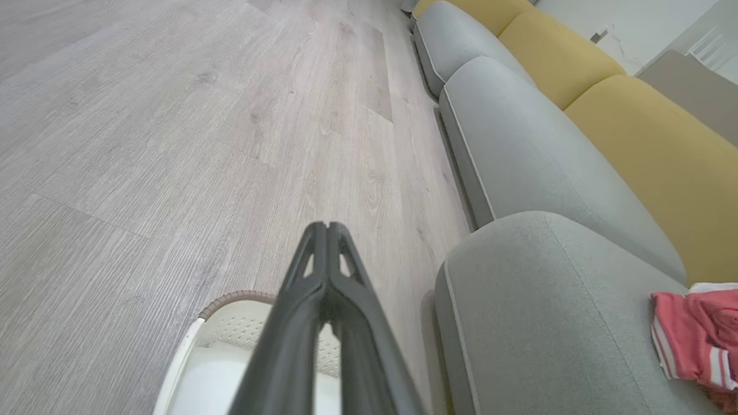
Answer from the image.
The spot at pixel (499, 99) to the spot at pixel (312, 71), how far? (in cm) No need to be exact. Just the number.
73
Between the spot at pixel (312, 71) and the spot at pixel (431, 263), which is nearer the lens?
spot at pixel (431, 263)
At what distance from the camera does the spot at pixel (286, 138) appear? (in cm) No need to be exact. Just the number.
91
How far from the camera would you say the spot at pixel (182, 179) is? (in cm) No need to be exact. Just the number.
64
